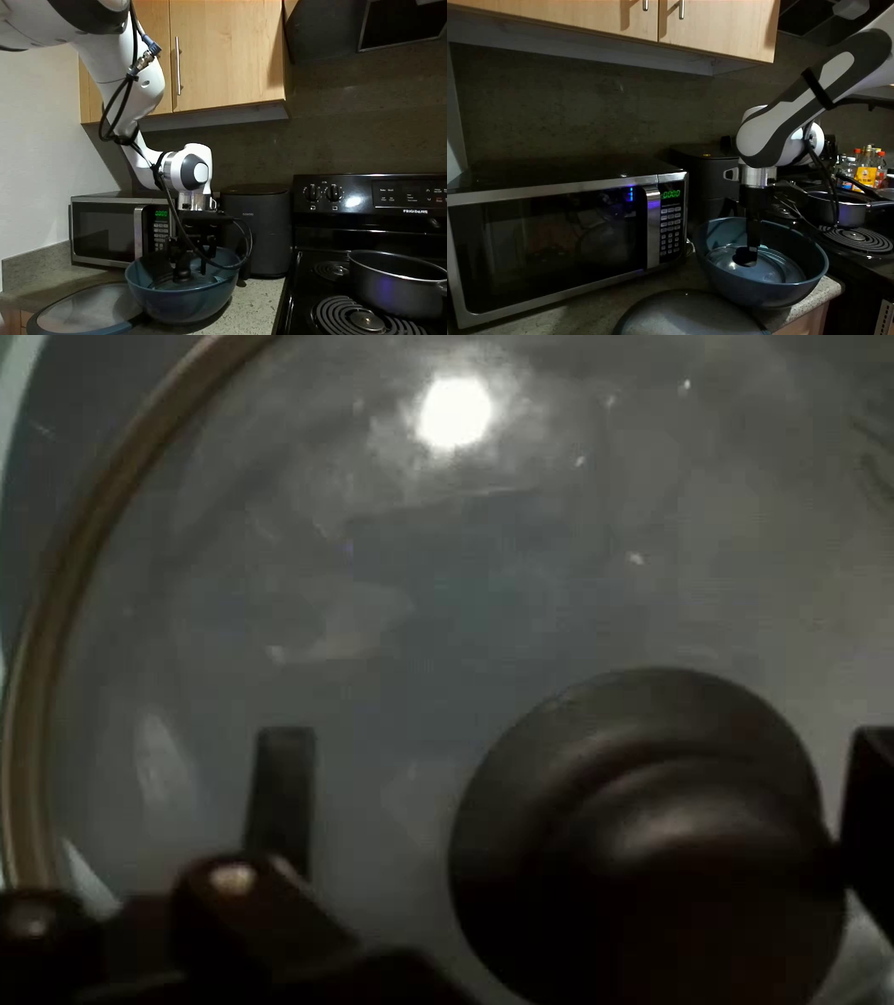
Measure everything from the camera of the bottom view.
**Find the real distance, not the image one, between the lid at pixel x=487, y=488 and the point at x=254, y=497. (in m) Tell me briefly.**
Straight line: 0.035 metres.

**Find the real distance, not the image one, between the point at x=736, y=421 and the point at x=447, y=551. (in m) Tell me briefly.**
Straight line: 0.048 metres.

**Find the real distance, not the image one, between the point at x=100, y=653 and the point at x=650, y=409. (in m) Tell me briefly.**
Straight line: 0.090 metres.

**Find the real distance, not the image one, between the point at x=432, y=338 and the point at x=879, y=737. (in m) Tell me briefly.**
Straight line: 0.083 metres.

